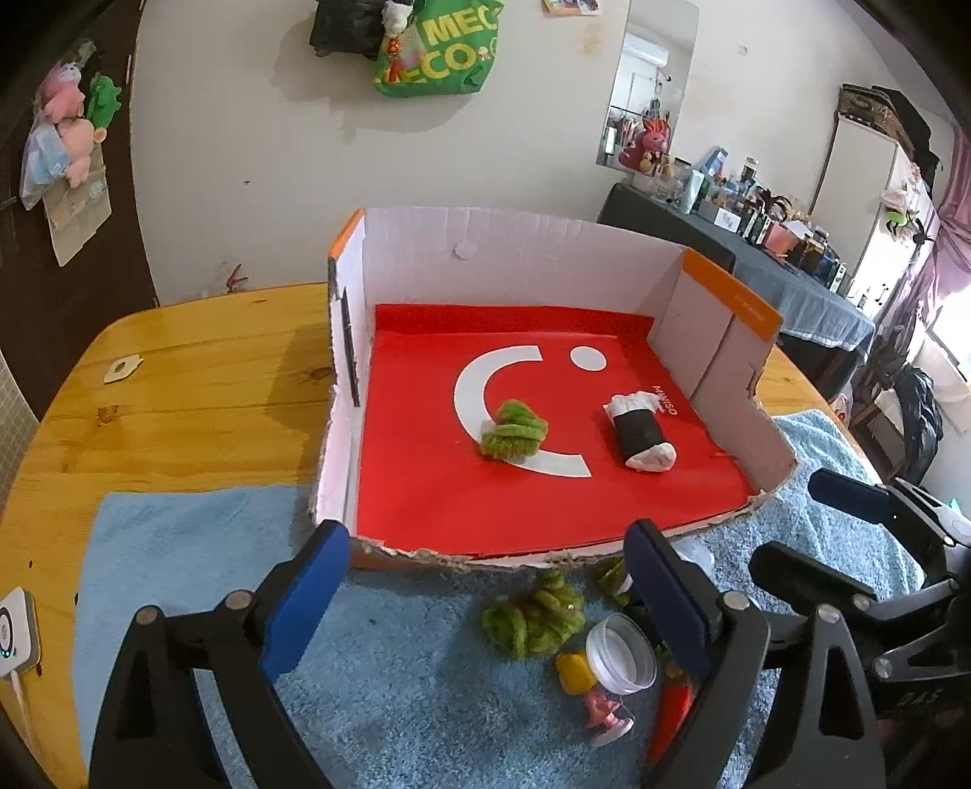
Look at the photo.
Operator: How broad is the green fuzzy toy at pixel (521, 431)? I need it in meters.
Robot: Around 0.028 meters
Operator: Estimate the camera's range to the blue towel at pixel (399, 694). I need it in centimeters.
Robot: Around 12.6 centimeters
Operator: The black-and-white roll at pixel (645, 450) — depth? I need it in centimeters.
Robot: Around 21.7 centimeters
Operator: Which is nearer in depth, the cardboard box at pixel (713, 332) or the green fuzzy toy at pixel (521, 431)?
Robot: The green fuzzy toy
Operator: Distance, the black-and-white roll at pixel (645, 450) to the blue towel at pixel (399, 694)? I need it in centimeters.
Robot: Around 19.1 centimeters
